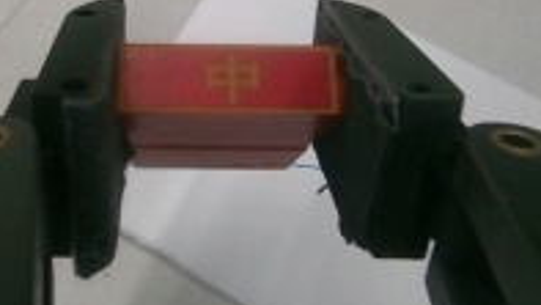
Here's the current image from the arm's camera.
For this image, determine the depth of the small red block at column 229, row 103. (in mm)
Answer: Approximately 97 mm.
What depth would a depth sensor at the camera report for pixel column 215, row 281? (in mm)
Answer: Approximately 167 mm.
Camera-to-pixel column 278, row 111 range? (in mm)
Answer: Approximately 99 mm.
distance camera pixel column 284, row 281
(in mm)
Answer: Approximately 172 mm.
